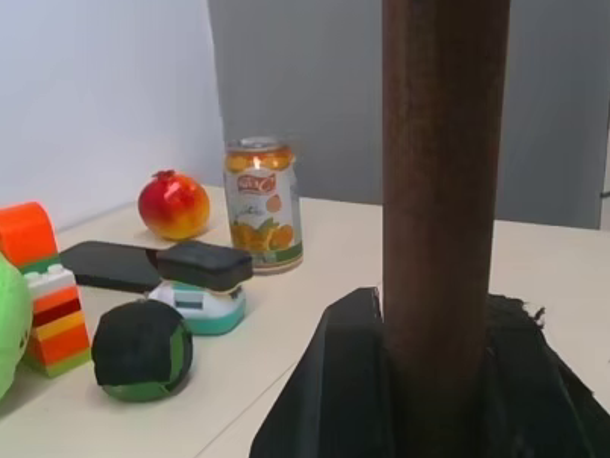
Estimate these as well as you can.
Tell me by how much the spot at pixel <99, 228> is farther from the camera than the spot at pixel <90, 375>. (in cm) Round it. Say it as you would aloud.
thirty-three centimetres

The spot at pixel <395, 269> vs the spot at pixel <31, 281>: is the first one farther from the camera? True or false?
false

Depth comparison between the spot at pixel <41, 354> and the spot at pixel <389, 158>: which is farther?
the spot at pixel <41, 354>

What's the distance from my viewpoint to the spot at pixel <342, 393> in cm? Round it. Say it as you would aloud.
seven centimetres

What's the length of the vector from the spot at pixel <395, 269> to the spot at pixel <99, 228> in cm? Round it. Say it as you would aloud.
sixty-nine centimetres

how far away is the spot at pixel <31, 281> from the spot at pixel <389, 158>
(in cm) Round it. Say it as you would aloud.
thirty-five centimetres

